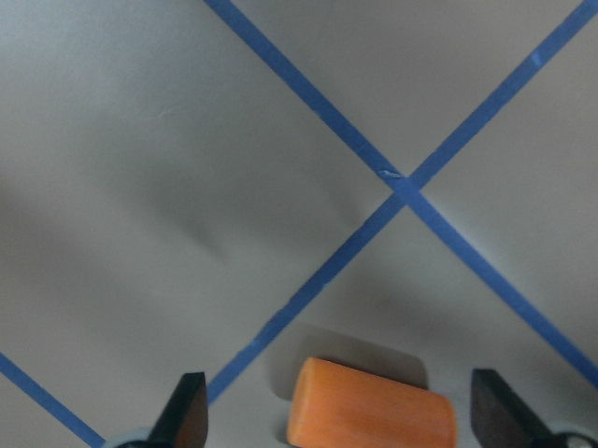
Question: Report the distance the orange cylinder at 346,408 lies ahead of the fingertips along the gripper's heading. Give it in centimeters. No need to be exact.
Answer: 6 cm.

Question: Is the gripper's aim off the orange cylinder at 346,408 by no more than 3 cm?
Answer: No.

